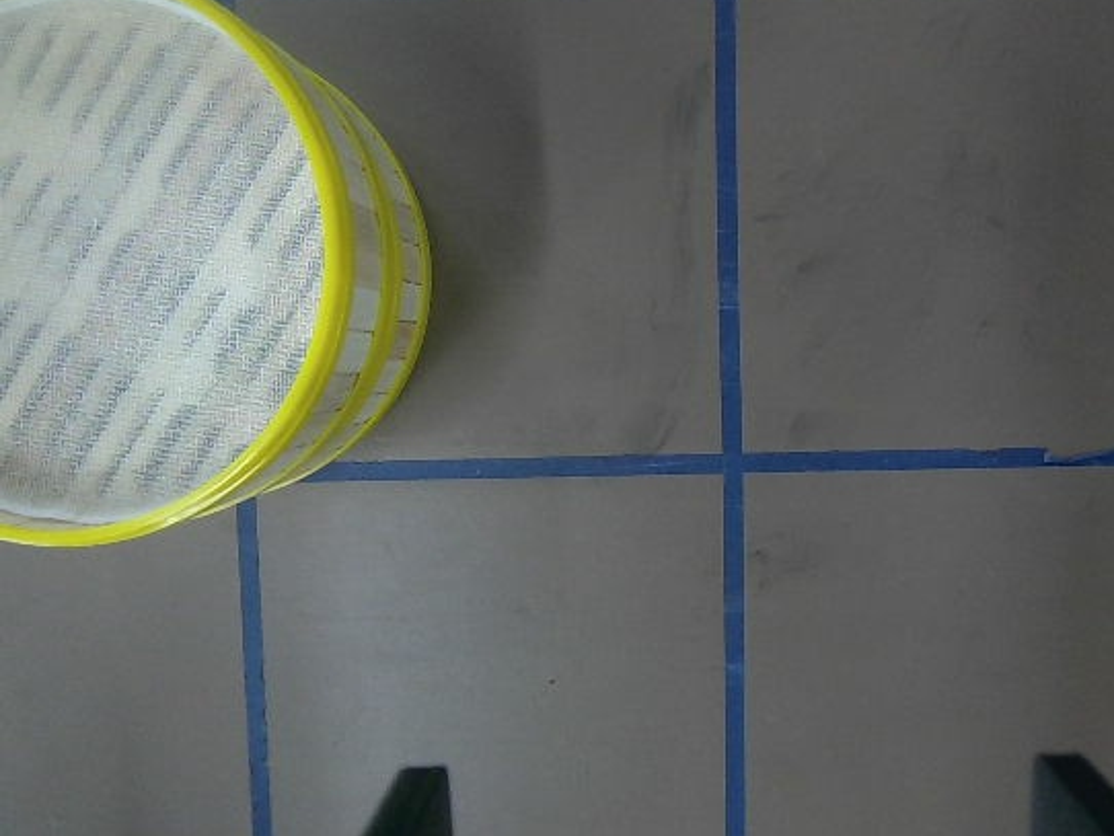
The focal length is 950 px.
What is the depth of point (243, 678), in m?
0.48
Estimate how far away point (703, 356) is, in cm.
46.3
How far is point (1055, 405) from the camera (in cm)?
46.2
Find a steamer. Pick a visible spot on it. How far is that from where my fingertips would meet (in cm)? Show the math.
Where the fingertips would meet: at (734, 780), depth: about 16.0 cm
Steamer: at (389, 286), depth: about 39.8 cm
Forward = object depth - fingertip depth = 39.8 - 16.0 = 23.8 cm
Right of the fingertips: about -12.8 cm
Down from the fingertips: about -11.7 cm
Straight-line distance = sqrt(forward^2 + right^2 + down^2) = sqrt(23.8^2 + (-12.8)^2 + (-11.7)^2) = 29.4 cm
